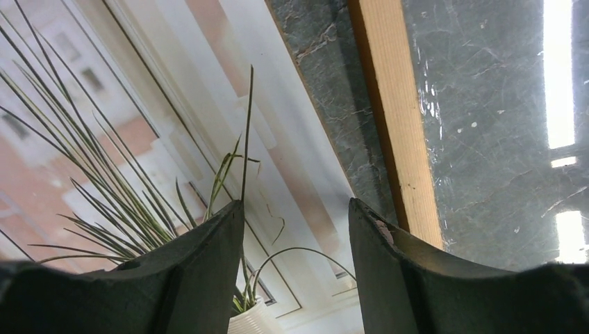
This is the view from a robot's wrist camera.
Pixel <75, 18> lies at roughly 11.9 cm from the camera.
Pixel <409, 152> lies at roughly 13.0 cm from the camera.
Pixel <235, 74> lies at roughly 13.0 cm from the camera.
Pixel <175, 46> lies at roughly 12.5 cm from the camera.
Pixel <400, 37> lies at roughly 11.2 cm from the camera.
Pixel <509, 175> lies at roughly 15.9 cm from the camera.
